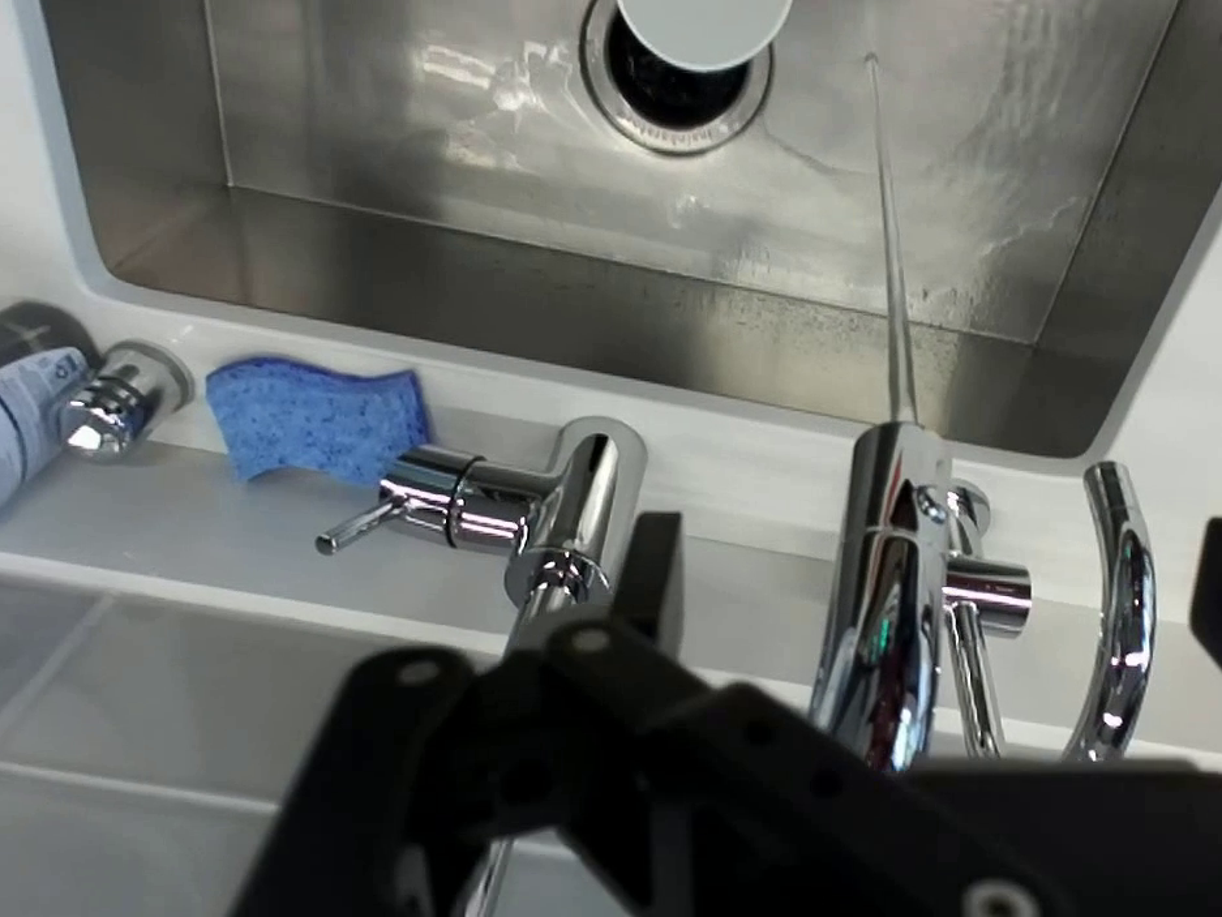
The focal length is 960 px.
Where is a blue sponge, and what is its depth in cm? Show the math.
Position in the image: (305, 416)
Opposite edges: (215, 416), (428, 427)
Span in the image = √((428 − 215)² + (427 − 416)²) = 213 px
Real span ≈ 11.1 cm
Distance from the camera = focal length × real span ÷ span in the image = 960 × 11.1 ÷ 213 = 50.0 cm
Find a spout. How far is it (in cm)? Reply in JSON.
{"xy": [1105, 725], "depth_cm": 33.5}
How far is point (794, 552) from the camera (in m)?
0.592
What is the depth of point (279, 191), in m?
0.657
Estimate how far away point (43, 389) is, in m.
0.485
